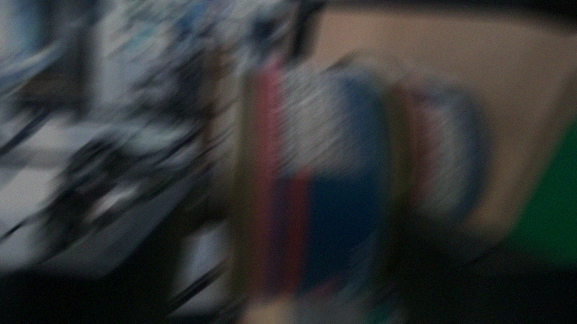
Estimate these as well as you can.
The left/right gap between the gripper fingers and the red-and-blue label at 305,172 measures 0.3 cm to the right.
